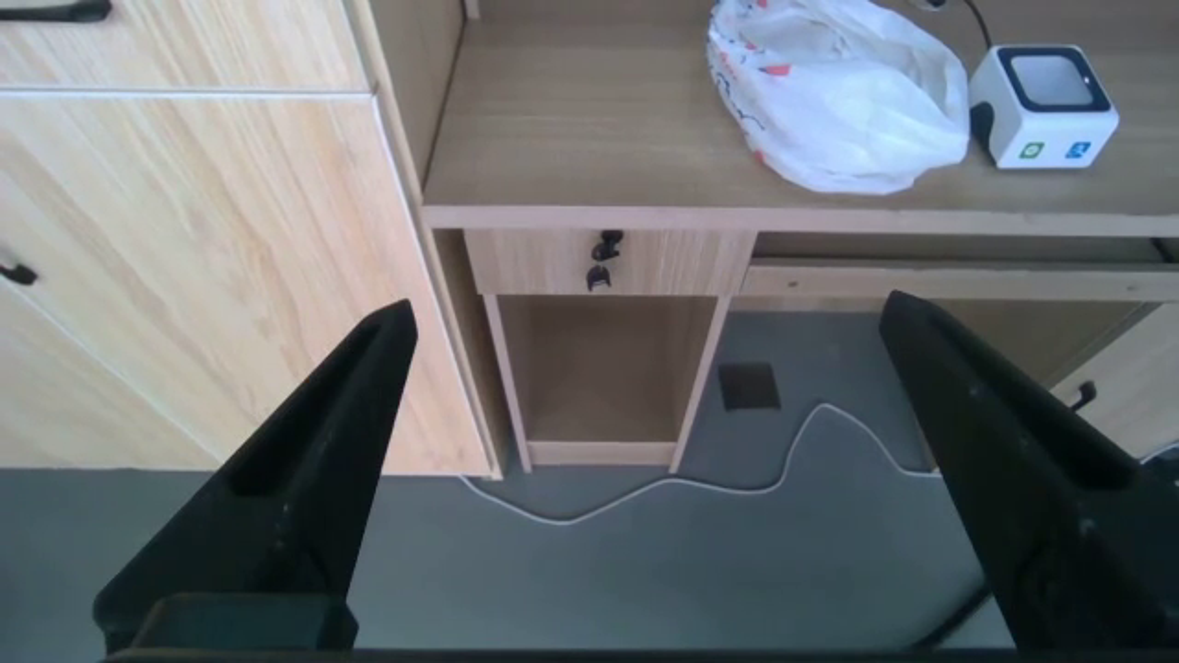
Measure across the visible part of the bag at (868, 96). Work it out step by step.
Real span ~ 24.5 cm
Edge pixels: (721, 96), (966, 96)
Span in the image = 966 - 721 = 245 px
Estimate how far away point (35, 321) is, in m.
0.696
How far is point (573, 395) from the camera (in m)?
1.079
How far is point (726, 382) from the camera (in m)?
1.233
